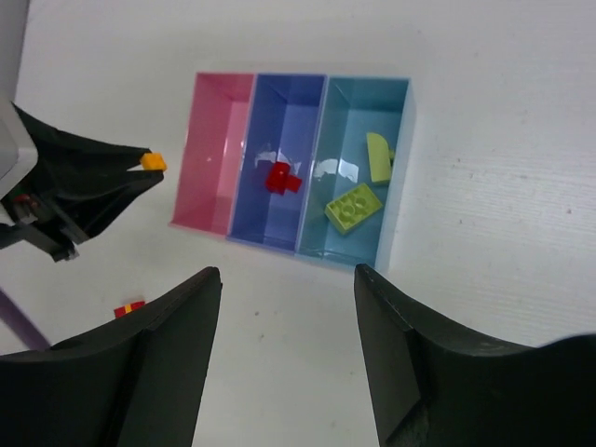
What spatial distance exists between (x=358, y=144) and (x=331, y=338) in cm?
20.7

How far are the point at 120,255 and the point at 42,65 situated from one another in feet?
1.177

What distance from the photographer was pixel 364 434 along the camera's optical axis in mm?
375

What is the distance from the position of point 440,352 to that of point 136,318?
0.236ft

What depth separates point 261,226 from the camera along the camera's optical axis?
41.4cm

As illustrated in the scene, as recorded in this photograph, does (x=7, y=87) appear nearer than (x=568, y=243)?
No

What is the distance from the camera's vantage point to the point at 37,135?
225 mm

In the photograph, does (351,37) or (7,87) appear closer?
(351,37)

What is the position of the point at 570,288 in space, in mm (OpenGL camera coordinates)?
(233, -54, -313)

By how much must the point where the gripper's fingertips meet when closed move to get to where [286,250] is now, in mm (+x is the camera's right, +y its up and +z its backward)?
(-7, -2, -185)

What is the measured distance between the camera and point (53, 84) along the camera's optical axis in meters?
0.584

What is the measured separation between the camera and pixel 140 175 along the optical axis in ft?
0.948

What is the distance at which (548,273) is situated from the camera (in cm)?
32.0

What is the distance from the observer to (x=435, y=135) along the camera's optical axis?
36.1 cm

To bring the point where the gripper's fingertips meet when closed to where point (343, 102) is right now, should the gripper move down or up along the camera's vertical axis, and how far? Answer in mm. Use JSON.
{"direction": "up", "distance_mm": 143}

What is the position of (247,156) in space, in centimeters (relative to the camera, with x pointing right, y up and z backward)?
(-5.2, 6.9, -36.5)

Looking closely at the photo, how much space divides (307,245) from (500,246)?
6.98 inches

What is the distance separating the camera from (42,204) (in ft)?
0.702

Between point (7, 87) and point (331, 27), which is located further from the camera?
point (7, 87)

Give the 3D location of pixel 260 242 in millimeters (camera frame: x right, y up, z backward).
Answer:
(-38, -16, -354)

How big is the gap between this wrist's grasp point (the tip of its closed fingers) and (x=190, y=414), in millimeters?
61

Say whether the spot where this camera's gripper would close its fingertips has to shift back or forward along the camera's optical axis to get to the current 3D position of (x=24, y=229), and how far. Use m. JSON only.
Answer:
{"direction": "forward", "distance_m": 0.068}

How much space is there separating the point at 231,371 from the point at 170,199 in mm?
230

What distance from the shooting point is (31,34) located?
0.610m

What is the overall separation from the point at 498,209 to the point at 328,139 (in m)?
0.171

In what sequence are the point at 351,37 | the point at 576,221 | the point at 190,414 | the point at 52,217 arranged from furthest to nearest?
the point at 351,37 > the point at 576,221 > the point at 52,217 > the point at 190,414

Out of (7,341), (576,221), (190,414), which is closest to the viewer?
(190,414)
